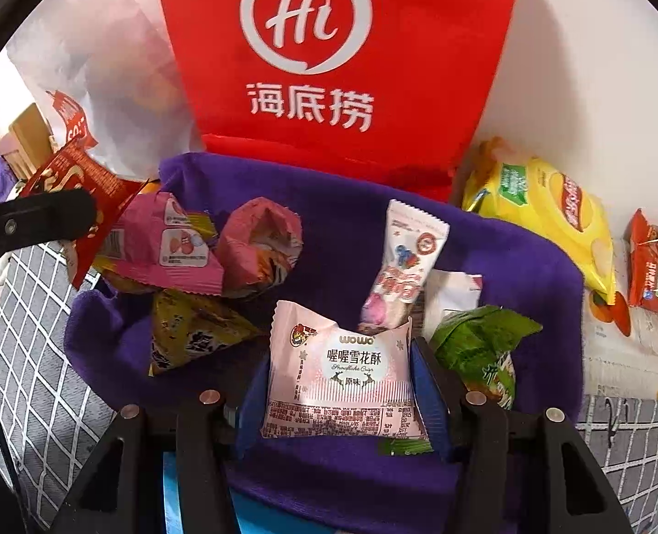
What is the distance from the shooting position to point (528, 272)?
0.17 metres

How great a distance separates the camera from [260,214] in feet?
0.51

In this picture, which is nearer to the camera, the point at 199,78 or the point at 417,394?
the point at 417,394

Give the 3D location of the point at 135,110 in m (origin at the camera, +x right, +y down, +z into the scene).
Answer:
(-0.182, -0.144, 0.187)

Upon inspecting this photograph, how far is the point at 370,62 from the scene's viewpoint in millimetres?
129

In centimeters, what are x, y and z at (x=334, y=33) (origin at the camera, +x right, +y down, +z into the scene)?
(0.1, -13.2, 11.9)

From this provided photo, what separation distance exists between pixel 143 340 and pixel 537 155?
39.0 centimetres

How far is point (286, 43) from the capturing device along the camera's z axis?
5.22 inches

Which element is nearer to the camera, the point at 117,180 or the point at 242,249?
the point at 117,180

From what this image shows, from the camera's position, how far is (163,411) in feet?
0.23

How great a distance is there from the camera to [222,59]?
0.15m

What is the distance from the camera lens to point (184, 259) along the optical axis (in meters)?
0.13

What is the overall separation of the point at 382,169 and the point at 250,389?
0.538 feet

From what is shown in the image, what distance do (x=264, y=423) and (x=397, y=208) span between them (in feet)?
0.42

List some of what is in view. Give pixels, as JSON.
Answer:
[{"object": "grey checked cloth", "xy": [30, 353]}]

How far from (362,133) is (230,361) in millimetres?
169

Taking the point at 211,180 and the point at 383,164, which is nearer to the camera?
the point at 383,164

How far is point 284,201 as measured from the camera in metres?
0.22
